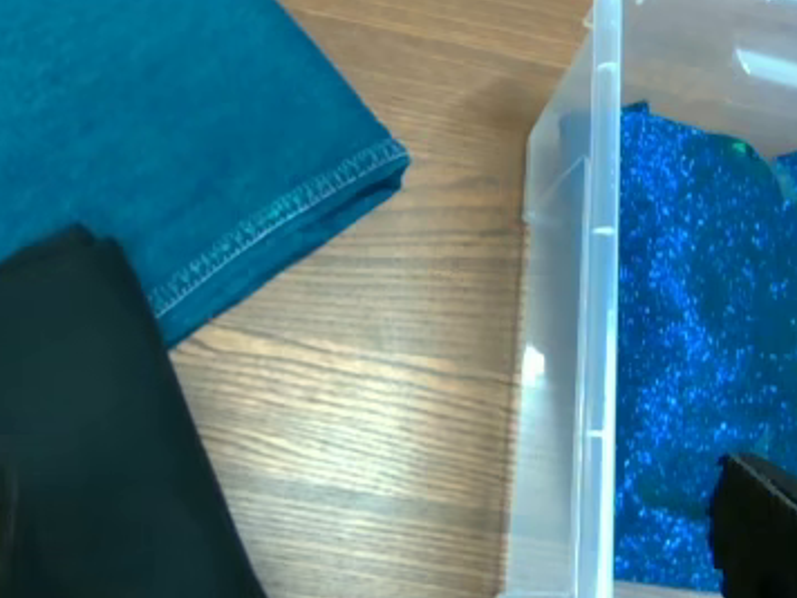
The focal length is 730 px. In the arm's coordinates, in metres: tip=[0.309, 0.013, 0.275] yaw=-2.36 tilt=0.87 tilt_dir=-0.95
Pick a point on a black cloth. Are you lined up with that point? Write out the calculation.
Black cloth: at (25, 366)
Going straight down, the gripper lands at: (246, 512)
Gap right in the picture ≈ -0.094 m
Gap up in the picture ≈ 0.051 m
Picture right, in the arm's axes = (cos(yaw), sin(yaw)) = (cos(-2.36), sin(-2.36)) = (-0.710, -0.704)
Picture up, in the arm's axes = (-sin(yaw), cos(yaw)) = (0.704, -0.710)
Move = gap right × picture right + gap up × picture up = -0.094 × (-0.710, -0.704) + 0.051 × (0.704, -0.710) = (0.103, 0.030) m
New position = tip + move = (0.309, 0.013) + (0.103, 0.030) = (0.412, 0.043) m
Distance to move = √(0.103² + 0.030²) = 0.107 m
Lined up (within 0.02 m)? 0.107 ≥ 0.02, so no
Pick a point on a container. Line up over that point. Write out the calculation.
Container: at (775, 66)
Going straight down, the gripper lands at: (246, 512)
Gap right in the picture ≈ 0.261 m
Gap up in the picture ≈ 0.222 m
Picture right, in the arm's axes = (cos(yaw), sin(yaw)) = (cos(-2.36), sin(-2.36)) = (-0.710, -0.704)
Picture up, in the arm's axes = (-sin(yaw), cos(yaw)) = (0.704, -0.710)
Move = gap right × picture right + gap up × picture up = 0.261 × (-0.710, -0.704) + 0.222 × (0.704, -0.710) = (-0.029, -0.341) m
New position = tip + move = (0.309, 0.013) + (-0.029, -0.341) = (0.280, -0.328) m
Distance to move = √((-0.029)² + (-0.341)²) = 0.342 m
Lined up before moving (within 0.02 m)? 0.342 ≥ 0.02, so no
